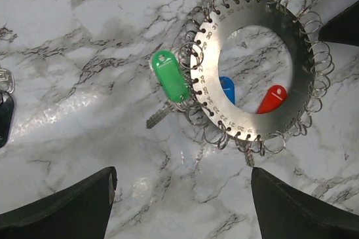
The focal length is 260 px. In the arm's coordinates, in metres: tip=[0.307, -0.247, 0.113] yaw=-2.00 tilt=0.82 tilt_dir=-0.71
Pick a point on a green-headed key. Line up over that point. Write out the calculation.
Green-headed key: at (170, 77)
Spot straight below the gripper: (157, 151)
Gap right in the image ≈ 0.012 m
Gap up in the image ≈ 0.068 m
Image right, in the arm's axes = (cos(yaw), sin(yaw)) = (cos(-2.00), sin(-2.00)) = (-0.416, -0.909)
Image up, in the arm's axes = (-sin(yaw), cos(yaw)) = (0.909, -0.416)
Move = gap right × image right + gap up × image up = 0.012 × (-0.416, -0.909) + 0.068 × (0.909, -0.416) = (0.057, -0.039) m
Goal = tip + move = (0.307, -0.247) + (0.057, -0.039) = (0.364, -0.286) m
Length of the move = √(0.057² + (-0.039)²) = 0.069 m
Lined up before the move (within 0.02 m)? 0.069 ≥ 0.02, so no
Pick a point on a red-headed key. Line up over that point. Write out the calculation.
Red-headed key: at (272, 100)
Spot straight below the gripper: (157, 151)
Gap right in the image ≈ 0.118 m
Gap up in the image ≈ 0.049 m
Image right, in the arm's axes = (cos(yaw), sin(yaw)) = (cos(-2.00), sin(-2.00)) = (-0.416, -0.909)
Image up, in the arm's axes = (-sin(yaw), cos(yaw)) = (0.909, -0.416)
Move = gap right × image right + gap up × image up = 0.118 × (-0.416, -0.909) + 0.049 × (0.909, -0.416) = (-0.005, -0.128) m
Goal = tip + move = (0.307, -0.247) + (-0.005, -0.128) = (0.302, -0.375) m
Length of the move = √((-0.005)² + (-0.128)²) = 0.128 m
Lined up before the move (within 0.02 m)? 0.128 ≥ 0.02, so no
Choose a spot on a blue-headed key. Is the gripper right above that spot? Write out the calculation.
Blue-headed key: at (228, 89)
Spot straight below the gripper: (157, 151)
Gap right in the image ≈ 0.068 m
Gap up in the image ≈ 0.059 m
Image right, in the arm's axes = (cos(yaw), sin(yaw)) = (cos(-2.00), sin(-2.00)) = (-0.416, -0.909)
Image up, in the arm's axes = (-sin(yaw), cos(yaw)) = (0.909, -0.416)
Move = gap right × image right + gap up × image up = 0.068 × (-0.416, -0.909) + 0.059 × (0.909, -0.416) = (0.025, -0.086) m
Goal = tip + move = (0.307, -0.247) + (0.025, -0.086) = (0.332, -0.333) m
Length of the move = √(0.025² + (-0.086)²) = 0.090 m
Lined up (within 0.02 m)? 0.090 ≥ 0.02, so no
